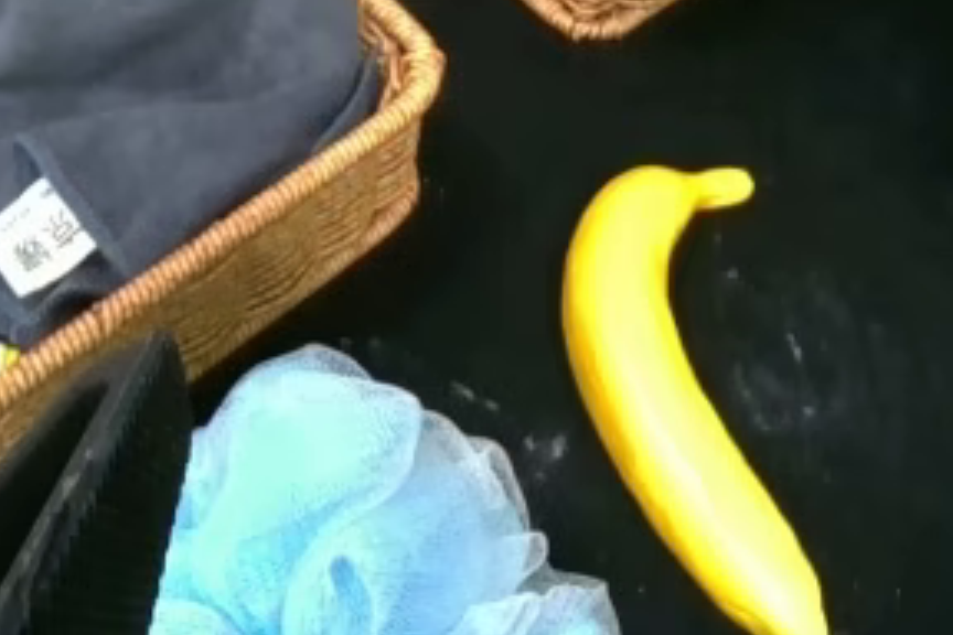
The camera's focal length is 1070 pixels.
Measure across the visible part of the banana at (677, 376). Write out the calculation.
Real size ≈ 15.4 cm
Edge pixels: (642, 171), (717, 604)
Size in pixels = sqrt((717 - 642)^2 + (604 - 171)^2) = 439 px
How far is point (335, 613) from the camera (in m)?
0.225
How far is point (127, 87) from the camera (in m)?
0.342
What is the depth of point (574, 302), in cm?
36.0
